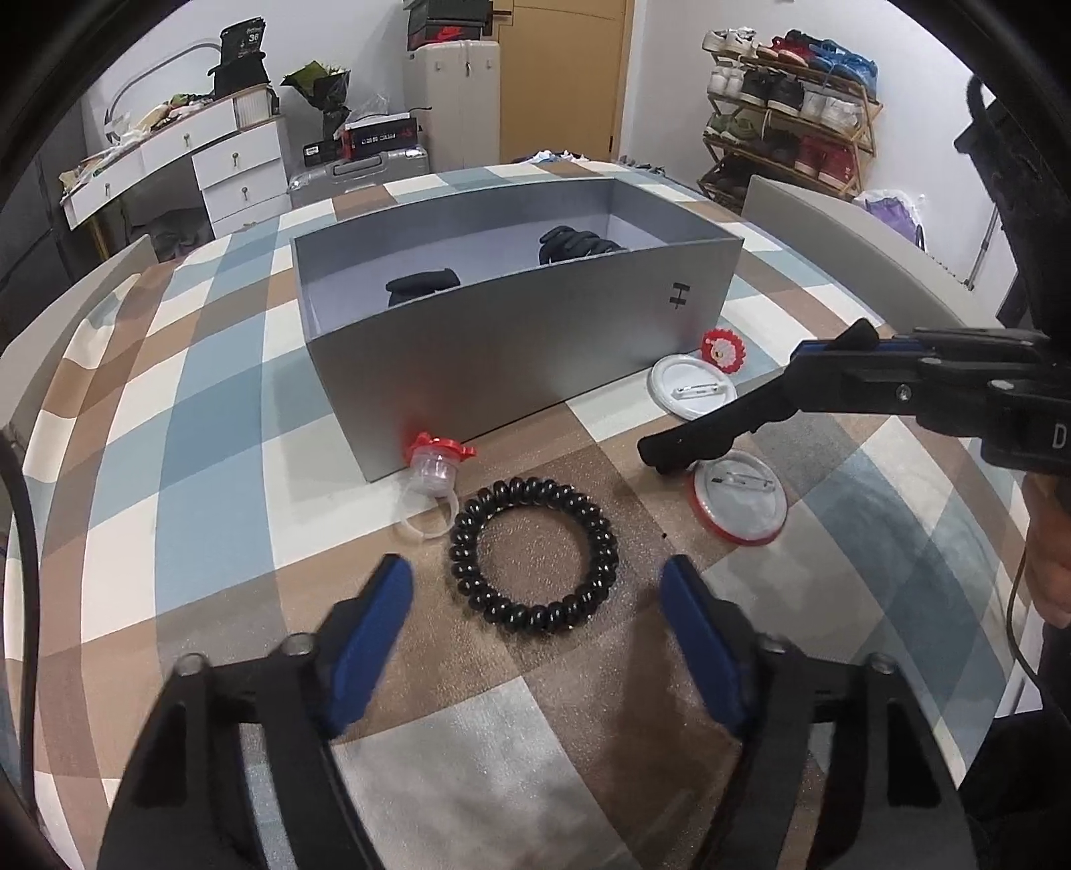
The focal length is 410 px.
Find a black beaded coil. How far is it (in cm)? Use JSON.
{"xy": [563, 614], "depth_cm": 10.7}
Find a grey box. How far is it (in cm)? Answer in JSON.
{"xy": [526, 336], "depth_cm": 12.9}
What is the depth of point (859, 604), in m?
0.112
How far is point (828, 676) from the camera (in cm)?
5.8
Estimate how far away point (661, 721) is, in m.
0.094
